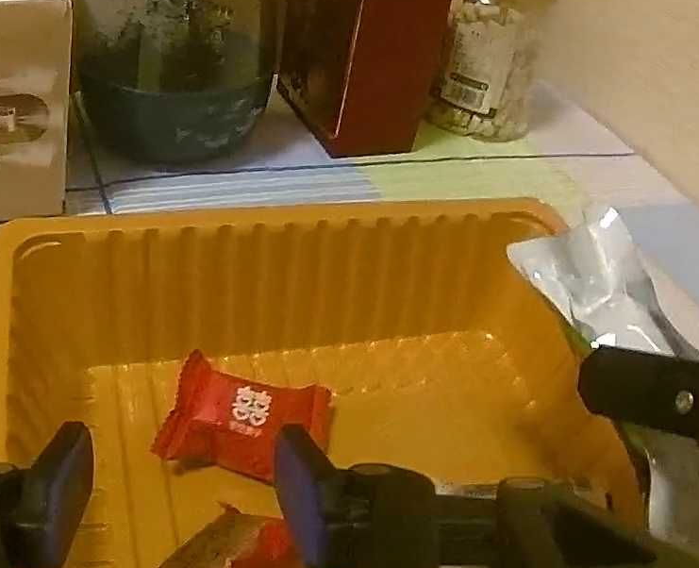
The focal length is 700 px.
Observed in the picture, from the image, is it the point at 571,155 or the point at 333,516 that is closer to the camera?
the point at 333,516

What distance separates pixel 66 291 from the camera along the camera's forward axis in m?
0.277

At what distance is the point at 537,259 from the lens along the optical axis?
0.712 feet

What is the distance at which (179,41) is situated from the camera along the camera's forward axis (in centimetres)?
36.6

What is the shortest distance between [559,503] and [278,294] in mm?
234

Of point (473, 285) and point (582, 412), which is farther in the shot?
point (473, 285)

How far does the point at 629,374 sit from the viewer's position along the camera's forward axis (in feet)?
0.579

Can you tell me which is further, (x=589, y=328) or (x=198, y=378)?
(x=198, y=378)

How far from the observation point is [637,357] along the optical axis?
17.6 cm

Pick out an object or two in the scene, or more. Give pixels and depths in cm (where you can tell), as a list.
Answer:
- open dark red box [371, 34]: 42.7 cm
- packet [597, 284]: 20.6 cm
- teal glass jar [173, 39]
- orange plastic tray [111, 275]: 28.4 cm

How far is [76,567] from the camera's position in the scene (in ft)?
0.727

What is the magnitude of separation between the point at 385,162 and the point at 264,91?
0.102 metres

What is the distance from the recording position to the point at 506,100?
53.3 cm

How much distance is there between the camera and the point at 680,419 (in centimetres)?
15.9

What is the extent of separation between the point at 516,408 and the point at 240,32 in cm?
25.6

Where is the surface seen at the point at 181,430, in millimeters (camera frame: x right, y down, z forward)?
(-62, 56, 259)

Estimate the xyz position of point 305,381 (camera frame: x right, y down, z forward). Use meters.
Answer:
(-0.020, 0.044, 0.321)

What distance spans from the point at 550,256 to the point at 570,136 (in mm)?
423
